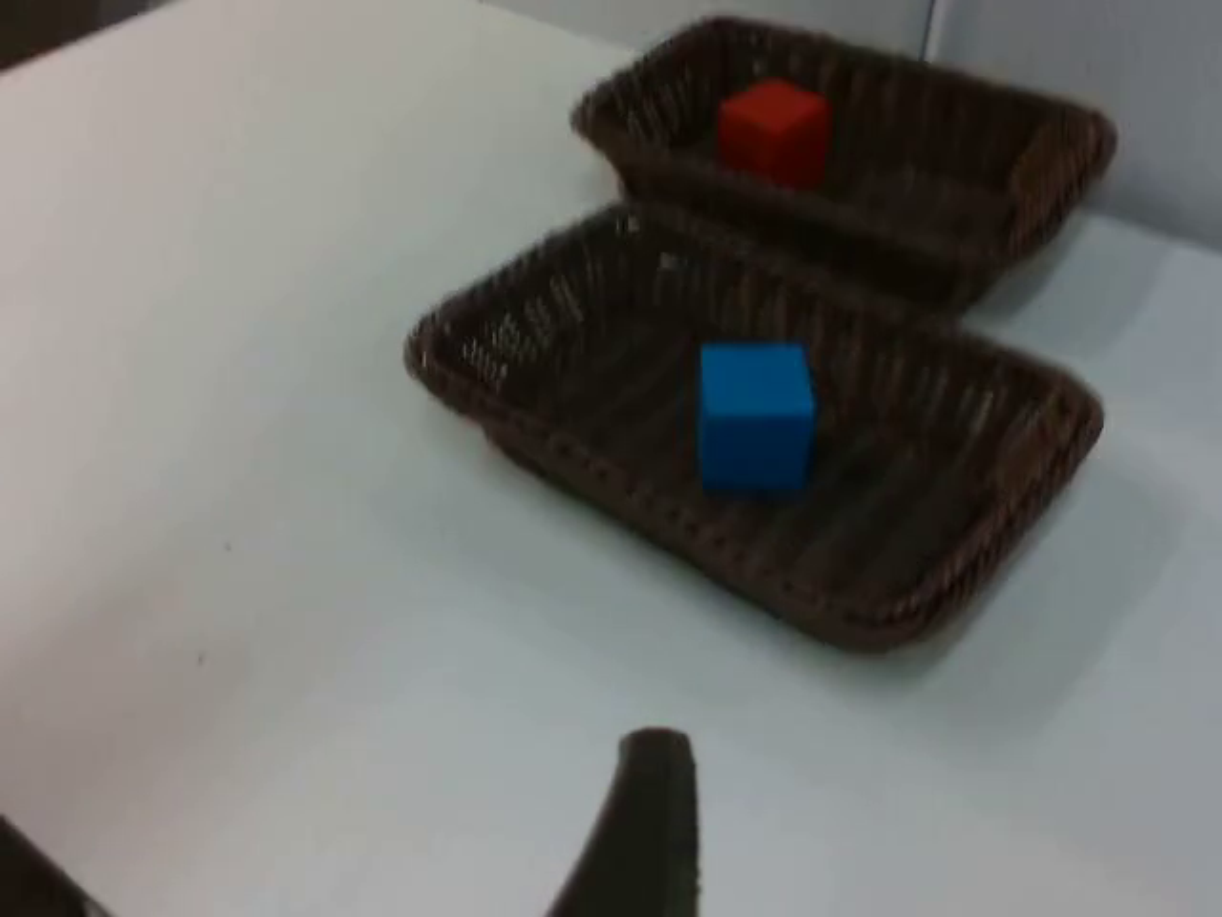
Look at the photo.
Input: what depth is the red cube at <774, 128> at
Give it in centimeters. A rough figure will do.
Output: 69 cm
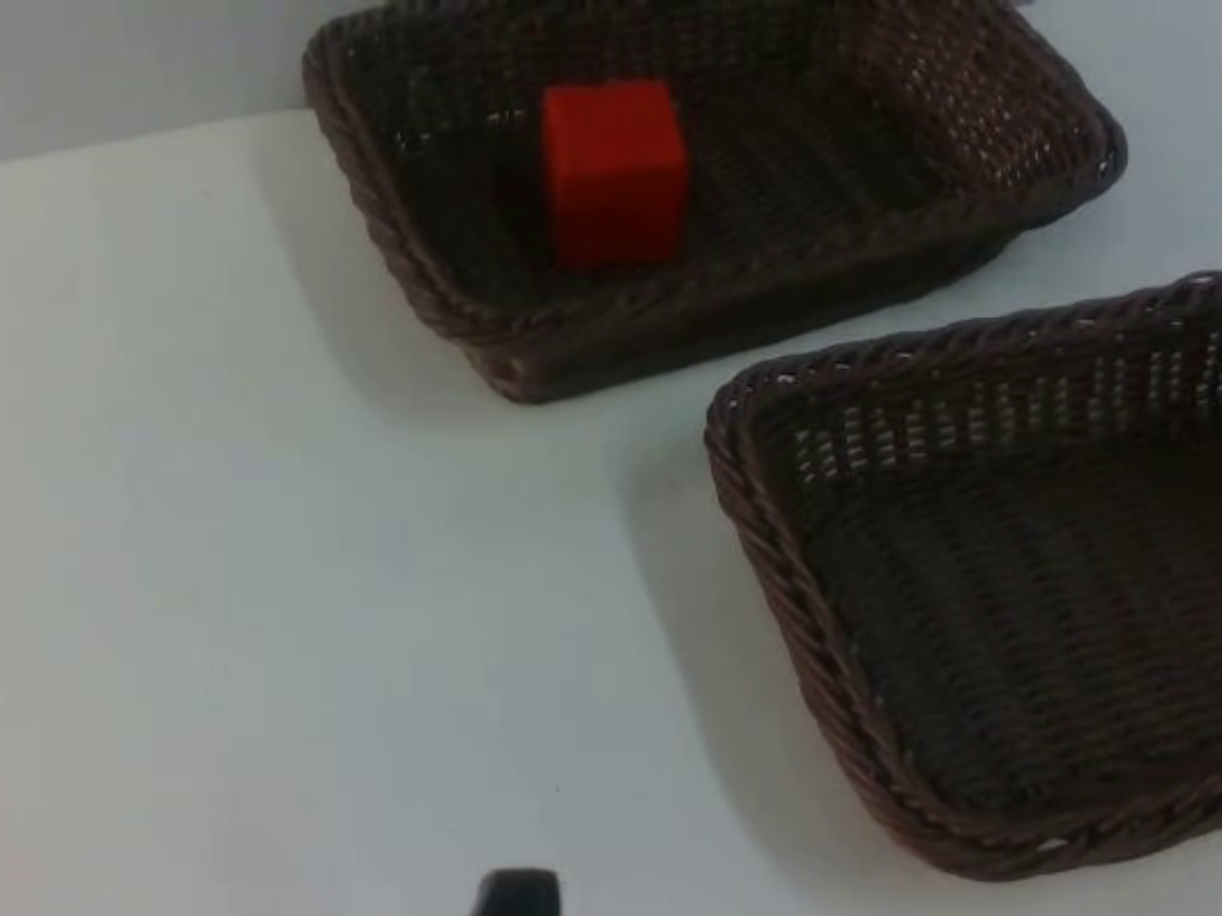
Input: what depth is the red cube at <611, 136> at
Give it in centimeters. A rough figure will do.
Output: 54 cm
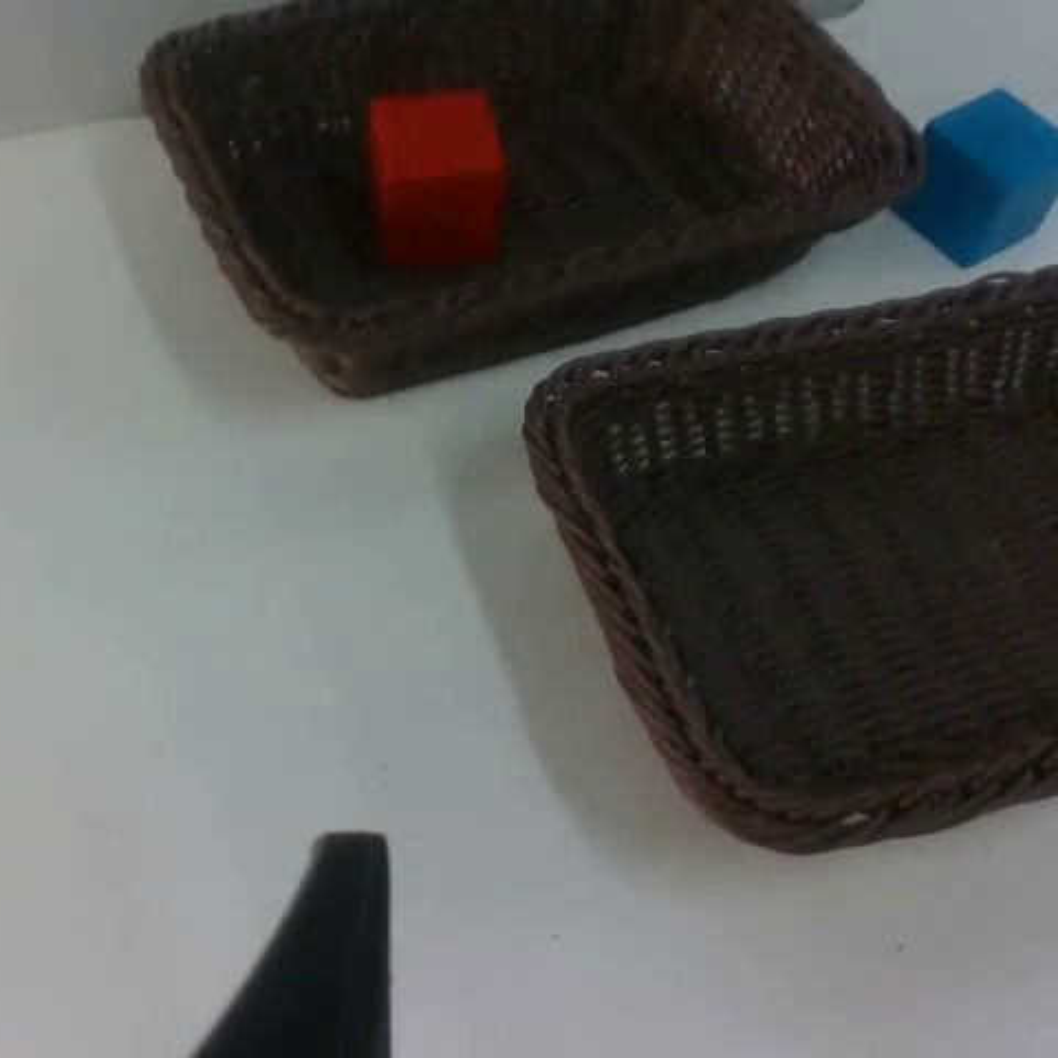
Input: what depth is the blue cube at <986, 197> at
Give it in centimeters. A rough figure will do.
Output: 59 cm
